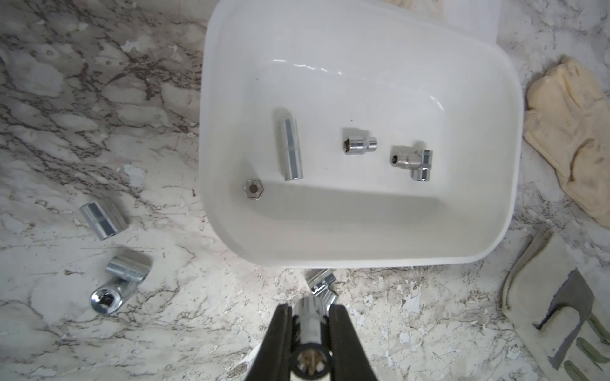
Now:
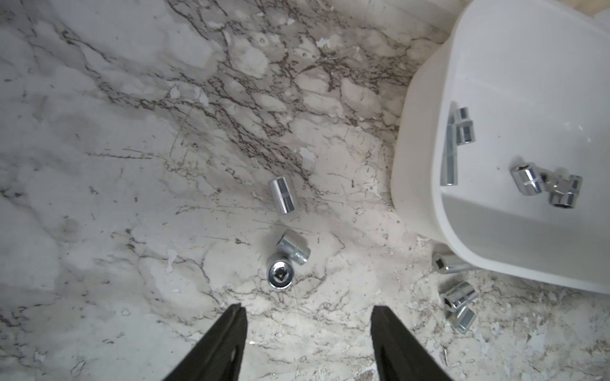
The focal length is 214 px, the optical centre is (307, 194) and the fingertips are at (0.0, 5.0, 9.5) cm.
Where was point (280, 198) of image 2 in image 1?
[96, 223]
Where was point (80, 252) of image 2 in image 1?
out of view
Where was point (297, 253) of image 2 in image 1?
[129, 274]
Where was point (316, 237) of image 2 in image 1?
[161, 252]
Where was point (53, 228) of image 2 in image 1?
out of view
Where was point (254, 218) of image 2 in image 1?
[83, 246]
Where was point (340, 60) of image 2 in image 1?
[155, 64]
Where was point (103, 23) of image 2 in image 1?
out of view
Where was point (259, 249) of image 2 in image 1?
[96, 275]
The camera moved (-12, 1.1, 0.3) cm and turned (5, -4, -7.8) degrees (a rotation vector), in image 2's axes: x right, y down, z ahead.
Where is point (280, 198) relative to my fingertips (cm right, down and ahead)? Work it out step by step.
Match in image 1: (96, 223)
Lens distortion: small
Without the rotation = (96, 223) rotated by (-5, 4, 7.8) degrees = (119, 213)
Disparity in x = 119 - 280 = -161 px
Pixels from centre = 119 - 307 = -188 px
Depth = (focal length × move right - pixels from centre × move ahead) / disparity = (214 × (-12) - (-188) × 0.3) / (-161) = (-2568 - (-56.4)) / (-161) = -2511.6 / (-161) = 15.6 cm
Right of the camera = (x - centre x) × depth / focal length = (280 - 307) × 15.6 / 214 = -2.0 cm
Down from the camera = (y - centre y) × depth / focal length = (198 - 194) × 15.6 / 214 = 0.3 cm
From the fingertips = (right, down, depth) - fingertips = (-2.0, 0.3, 15.6) - (0.0, 5.0, 9.5) = (-2.0, -4.7, 6.1) cm
Between the fingers? no
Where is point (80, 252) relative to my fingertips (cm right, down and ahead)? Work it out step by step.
Match in image 1: out of view, so can't triangulate
Depth ≈ 14.4 cm
Right of the camera ≈ -15.4 cm
Down from the camera ≈ 3.7 cm
From the fingertips = (right, down, depth) - fingertips = (-15.4, 3.7, 14.4) - (0.0, 5.0, 9.5) = (-15.4, -1.3, 4.9) cm
Between the fingers? no
